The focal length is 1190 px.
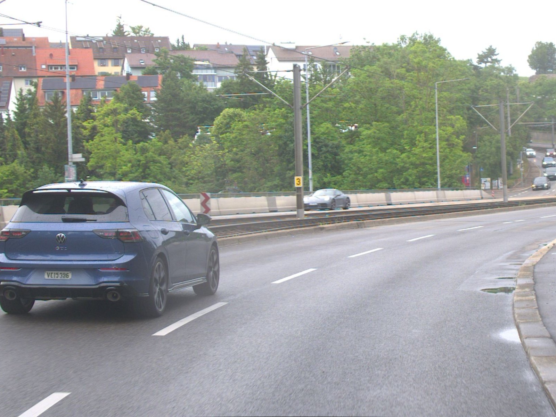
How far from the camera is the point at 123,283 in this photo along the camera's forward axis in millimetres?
11635

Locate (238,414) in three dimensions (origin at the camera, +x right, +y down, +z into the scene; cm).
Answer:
(-26, 133, 772)

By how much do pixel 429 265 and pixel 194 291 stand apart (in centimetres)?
692

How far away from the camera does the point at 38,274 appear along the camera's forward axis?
1159 cm

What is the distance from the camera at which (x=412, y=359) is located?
10.1 meters

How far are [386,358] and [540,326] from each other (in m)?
2.30

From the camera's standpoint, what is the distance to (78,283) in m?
11.5

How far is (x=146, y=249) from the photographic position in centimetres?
1199

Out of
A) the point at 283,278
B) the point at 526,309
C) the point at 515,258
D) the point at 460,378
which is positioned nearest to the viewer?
the point at 460,378

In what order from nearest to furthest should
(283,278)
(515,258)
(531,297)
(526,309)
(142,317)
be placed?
(142,317) → (526,309) → (531,297) → (283,278) → (515,258)

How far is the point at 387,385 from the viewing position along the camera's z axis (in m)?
8.80

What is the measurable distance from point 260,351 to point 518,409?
10.0 feet

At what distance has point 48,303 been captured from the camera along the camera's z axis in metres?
11.6

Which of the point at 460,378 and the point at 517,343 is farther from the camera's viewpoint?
the point at 517,343

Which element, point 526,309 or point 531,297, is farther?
point 531,297

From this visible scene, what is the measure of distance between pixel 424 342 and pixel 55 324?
363 centimetres

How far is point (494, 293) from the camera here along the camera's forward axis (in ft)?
51.0

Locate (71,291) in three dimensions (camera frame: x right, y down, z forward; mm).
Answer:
(-1991, 793, 11483)

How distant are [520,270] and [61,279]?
985 cm

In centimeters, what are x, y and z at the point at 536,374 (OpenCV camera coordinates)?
(201, 128, 926)

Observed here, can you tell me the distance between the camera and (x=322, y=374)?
30.5 feet

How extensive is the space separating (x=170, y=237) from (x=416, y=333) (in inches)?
116

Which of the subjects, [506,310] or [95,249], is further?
[506,310]
